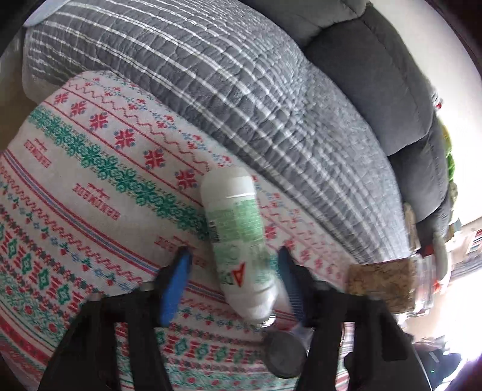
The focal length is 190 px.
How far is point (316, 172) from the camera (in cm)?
20.3
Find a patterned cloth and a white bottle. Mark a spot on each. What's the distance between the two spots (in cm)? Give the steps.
Patterned cloth: pixel (90, 186), depth ≈ 9.9 cm
White bottle: pixel (238, 241), depth ≈ 11.3 cm
Gap across the image ≈ 10.8 cm
Depth gap = 11.3 - 9.9 = 1.4 cm
Distance = √(gap across the image² + depth gap²) = √(10.8² + 1.4²) = 10.9 cm
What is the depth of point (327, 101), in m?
0.324
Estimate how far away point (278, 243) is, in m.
0.175
